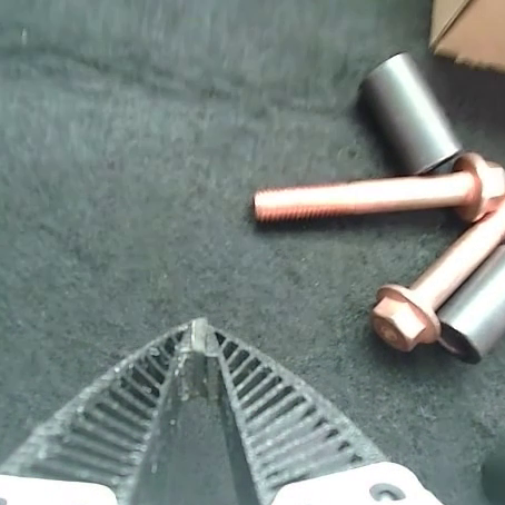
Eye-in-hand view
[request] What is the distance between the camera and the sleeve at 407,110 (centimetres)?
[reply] Depth: 15.3 centimetres.
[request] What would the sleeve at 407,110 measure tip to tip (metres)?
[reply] Somewhere around 0.036 metres.
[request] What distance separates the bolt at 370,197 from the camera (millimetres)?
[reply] About 151 millimetres from the camera.
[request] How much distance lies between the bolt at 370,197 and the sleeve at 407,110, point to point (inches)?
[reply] 1.1 inches
